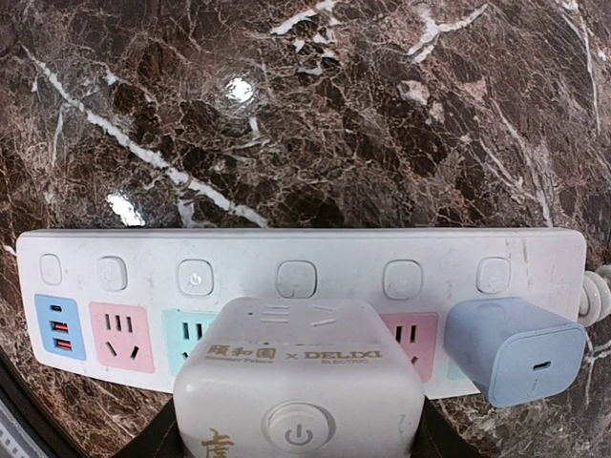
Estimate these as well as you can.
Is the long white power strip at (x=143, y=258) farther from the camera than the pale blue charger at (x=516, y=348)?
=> yes
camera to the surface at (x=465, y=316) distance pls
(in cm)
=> 11.2 cm
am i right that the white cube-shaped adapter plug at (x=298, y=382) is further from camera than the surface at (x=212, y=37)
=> no
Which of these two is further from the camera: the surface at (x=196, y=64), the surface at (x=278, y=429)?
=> the surface at (x=196, y=64)
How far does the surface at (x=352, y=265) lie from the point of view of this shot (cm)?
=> 12.3 cm
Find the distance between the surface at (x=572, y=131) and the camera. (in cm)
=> 14.2 cm
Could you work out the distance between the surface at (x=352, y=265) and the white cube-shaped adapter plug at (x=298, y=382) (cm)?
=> 6.7 cm
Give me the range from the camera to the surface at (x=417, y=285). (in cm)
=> 12.2 cm
